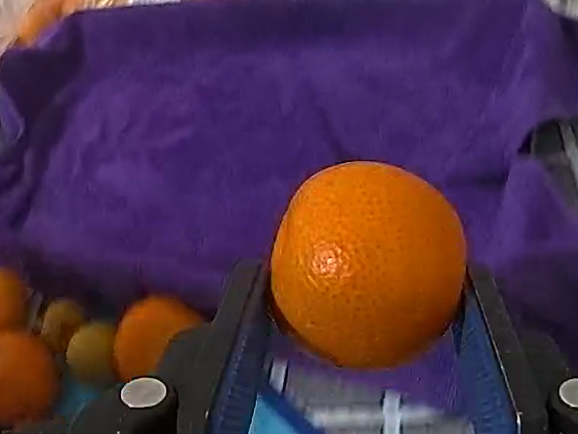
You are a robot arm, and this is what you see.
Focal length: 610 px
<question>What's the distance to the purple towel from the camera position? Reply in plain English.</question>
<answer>The purple towel has a depth from the camera of 32.9 centimeters.</answer>
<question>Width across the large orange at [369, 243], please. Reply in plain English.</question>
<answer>In reality, the large orange at [369, 243] is 3.6 centimeters wide.</answer>
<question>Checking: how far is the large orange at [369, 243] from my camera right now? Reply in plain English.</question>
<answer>From the viewpoint of this photo, the large orange at [369, 243] is 10.4 centimeters away.</answer>
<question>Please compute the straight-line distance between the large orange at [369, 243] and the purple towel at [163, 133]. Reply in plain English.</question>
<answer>A straight line from the large orange at [369, 243] to the purple towel at [163, 133] would be 25.4 centimeters long.</answer>
